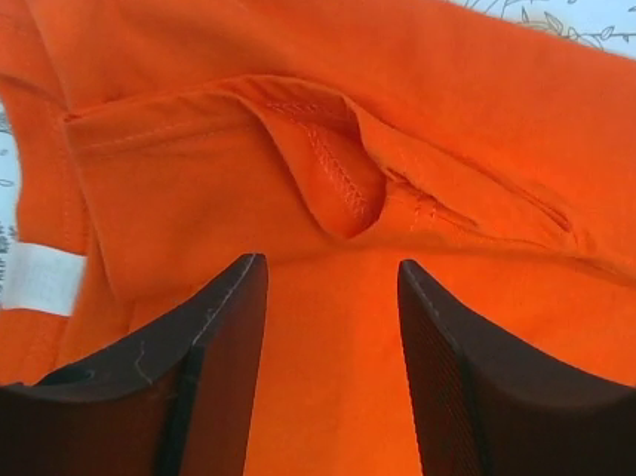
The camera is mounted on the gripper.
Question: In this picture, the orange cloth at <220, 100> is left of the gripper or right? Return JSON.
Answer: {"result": "left"}

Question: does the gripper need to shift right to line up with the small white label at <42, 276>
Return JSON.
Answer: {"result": false}

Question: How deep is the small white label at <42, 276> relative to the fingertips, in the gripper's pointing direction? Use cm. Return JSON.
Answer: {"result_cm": 3.7}

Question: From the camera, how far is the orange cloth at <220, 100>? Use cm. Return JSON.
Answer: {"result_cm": 20.8}

